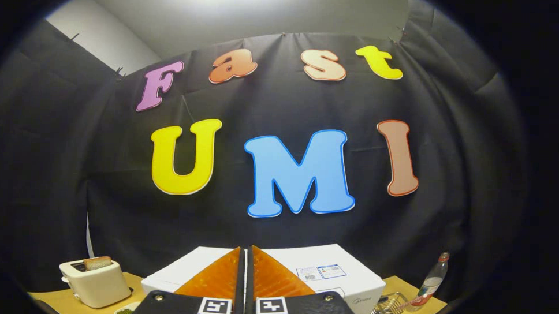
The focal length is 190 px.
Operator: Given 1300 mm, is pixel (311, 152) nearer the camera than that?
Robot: Yes
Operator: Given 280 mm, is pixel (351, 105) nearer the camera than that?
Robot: No
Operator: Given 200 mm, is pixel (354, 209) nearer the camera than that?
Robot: No
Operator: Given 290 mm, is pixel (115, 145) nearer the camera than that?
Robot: No
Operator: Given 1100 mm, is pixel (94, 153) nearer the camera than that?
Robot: Yes
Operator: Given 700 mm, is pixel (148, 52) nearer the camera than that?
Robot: No
